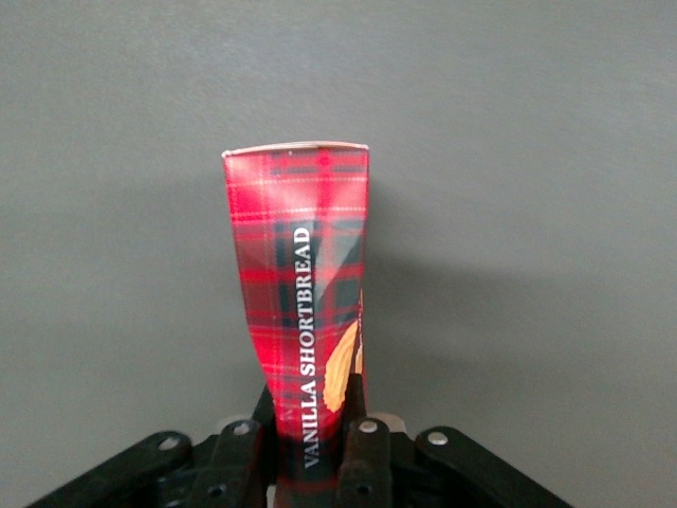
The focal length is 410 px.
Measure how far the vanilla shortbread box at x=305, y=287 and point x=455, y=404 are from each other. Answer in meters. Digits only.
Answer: 0.186
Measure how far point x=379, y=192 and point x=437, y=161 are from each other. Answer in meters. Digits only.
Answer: 0.036
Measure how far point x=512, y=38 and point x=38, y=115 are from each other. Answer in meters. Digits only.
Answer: 0.255
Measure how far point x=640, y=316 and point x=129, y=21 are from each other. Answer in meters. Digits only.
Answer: 0.334
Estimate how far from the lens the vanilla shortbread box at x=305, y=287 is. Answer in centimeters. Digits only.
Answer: 11.7
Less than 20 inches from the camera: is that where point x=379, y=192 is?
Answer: yes
